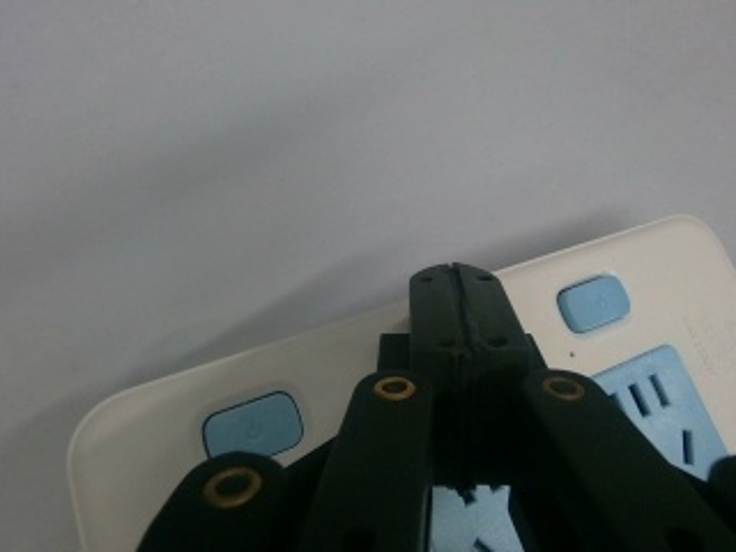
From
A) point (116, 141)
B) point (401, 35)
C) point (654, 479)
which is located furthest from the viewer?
point (401, 35)

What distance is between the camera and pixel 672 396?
11.6 cm

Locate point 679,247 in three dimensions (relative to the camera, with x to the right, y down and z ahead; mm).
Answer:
(86, -8, 131)

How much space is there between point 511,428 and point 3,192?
0.454 ft

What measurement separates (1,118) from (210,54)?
0.193ft

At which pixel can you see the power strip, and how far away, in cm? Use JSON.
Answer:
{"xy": [677, 277], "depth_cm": 12.8}

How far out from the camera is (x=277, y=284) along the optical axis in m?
0.141

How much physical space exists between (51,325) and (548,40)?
0.188 m

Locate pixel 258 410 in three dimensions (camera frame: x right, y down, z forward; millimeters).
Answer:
(-21, 26, 100)

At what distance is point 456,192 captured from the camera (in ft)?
0.522

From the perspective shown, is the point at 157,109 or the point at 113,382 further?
the point at 157,109

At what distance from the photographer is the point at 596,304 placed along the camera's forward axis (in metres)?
0.119

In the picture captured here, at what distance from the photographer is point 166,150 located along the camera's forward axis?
0.147 m

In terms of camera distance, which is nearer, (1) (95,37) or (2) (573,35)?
(1) (95,37)

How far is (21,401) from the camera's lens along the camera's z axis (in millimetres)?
122

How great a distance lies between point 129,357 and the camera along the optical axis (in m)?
0.129

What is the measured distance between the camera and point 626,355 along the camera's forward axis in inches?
4.61

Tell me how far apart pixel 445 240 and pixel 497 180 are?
30mm
